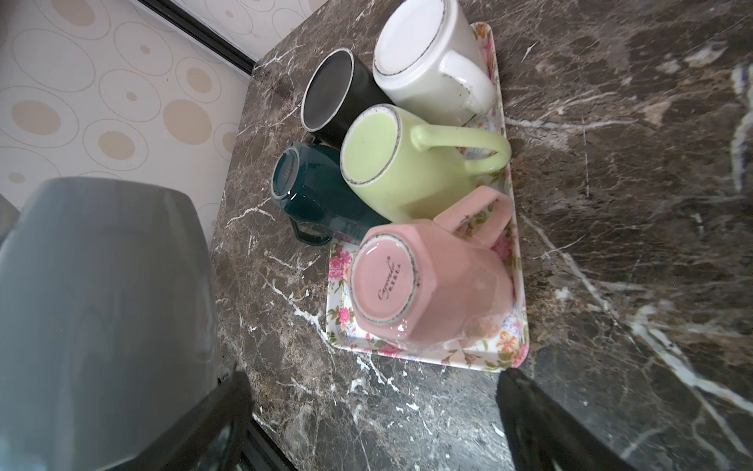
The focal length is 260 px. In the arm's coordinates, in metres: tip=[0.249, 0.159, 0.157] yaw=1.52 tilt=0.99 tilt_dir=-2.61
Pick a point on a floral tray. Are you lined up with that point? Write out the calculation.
Floral tray: at (500, 352)
Spot straight below the gripper: (498, 354)
Gap right in the image: about 0.001 m
Gap up in the image: about 0.001 m
Image right, in the arm's axes = (cos(yaw), sin(yaw)) = (cos(1.52), sin(1.52)) = (0.051, 0.999)
Image up, in the arm's axes = (-sin(yaw), cos(yaw)) = (-0.999, 0.051)
Move = gap right * image right + gap up * image up = 0.001 * (0.051, 0.999) + 0.001 * (-0.999, 0.051) = (-0.001, 0.001) m
Goal = tip + move = (0.249, 0.159) + (-0.001, 0.001) = (0.248, 0.160) m
Length of the move = sqrt((-0.001)^2 + 0.001^2) = 0.001 m
Lined up (within 0.02 m)? 0.001 < 0.02, so yes
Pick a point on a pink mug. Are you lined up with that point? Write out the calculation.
Pink mug: at (430, 280)
Spot straight below the gripper: (498, 354)
Gap right in the image: about 0.004 m
Gap up in the image: about 0.038 m
Image right, in the arm's axes = (cos(yaw), sin(yaw)) = (cos(1.52), sin(1.52)) = (0.051, 0.999)
Image up, in the arm's axes = (-sin(yaw), cos(yaw)) = (-0.999, 0.051)
Move = gap right * image right + gap up * image up = 0.004 * (0.051, 0.999) + 0.038 * (-0.999, 0.051) = (-0.038, 0.006) m
Goal = tip + move = (0.249, 0.159) + (-0.038, 0.006) = (0.211, 0.165) m
Length of the move = sqrt((-0.038)^2 + 0.006^2) = 0.038 m
Lined up (within 0.02 m)? 0.038 >= 0.02, so no
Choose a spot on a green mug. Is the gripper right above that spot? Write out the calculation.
Green mug: at (406, 170)
Spot straight below the gripper: (498, 354)
Gap right in the image: about -0.017 m
Gap up in the image: about 0.109 m
Image right, in the arm's axes = (cos(yaw), sin(yaw)) = (cos(1.52), sin(1.52)) = (0.051, 0.999)
Image up, in the arm's axes = (-sin(yaw), cos(yaw)) = (-0.999, 0.051)
Move = gap right * image right + gap up * image up = -0.017 * (0.051, 0.999) + 0.109 * (-0.999, 0.051) = (-0.110, -0.011) m
Goal = tip + move = (0.249, 0.159) + (-0.110, -0.011) = (0.139, 0.148) m
Length of the move = sqrt((-0.110)^2 + (-0.011)^2) = 0.111 m
Lined up (within 0.02 m)? 0.111 >= 0.02, so no
